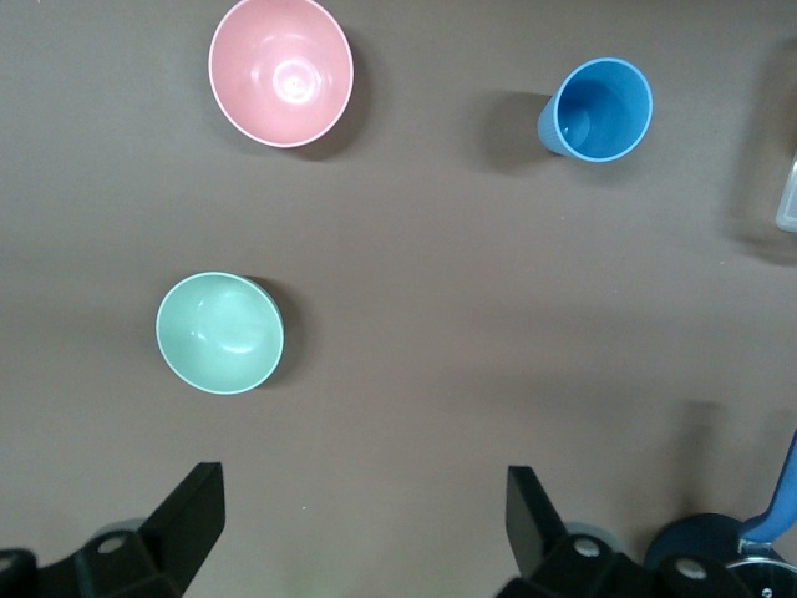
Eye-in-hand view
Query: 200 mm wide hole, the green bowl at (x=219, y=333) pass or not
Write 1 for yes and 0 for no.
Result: 1
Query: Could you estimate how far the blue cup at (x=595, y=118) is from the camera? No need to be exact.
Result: Its depth is about 486 mm.
